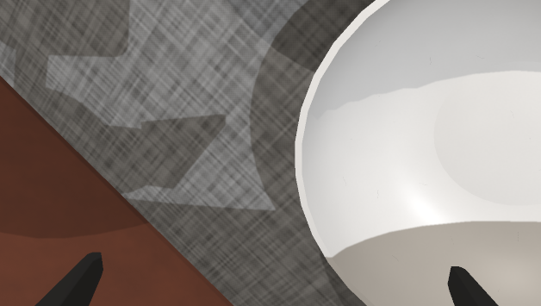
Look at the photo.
Which is the far one, the surface at (502, 168) or the surface at (3, 205)?
=> the surface at (3, 205)
Find the difference in distance from the camera, the surface at (208, 184) versus the bowl at (481, 140).
=> approximately 7.6 centimeters
Taking depth into account, what's the distance between the surface at (502, 168) and the bowl at (481, 140)?
=> approximately 1.7 centimeters
Is the surface at (155, 48) or the surface at (333, 209) the nearer one?
=> the surface at (333, 209)
The surface at (325, 167) or the surface at (235, 137): which one is nearer the camera?
=> the surface at (325, 167)
The surface at (155, 48) is how far from the surface at (325, 167)?
=> approximately 12.3 centimeters
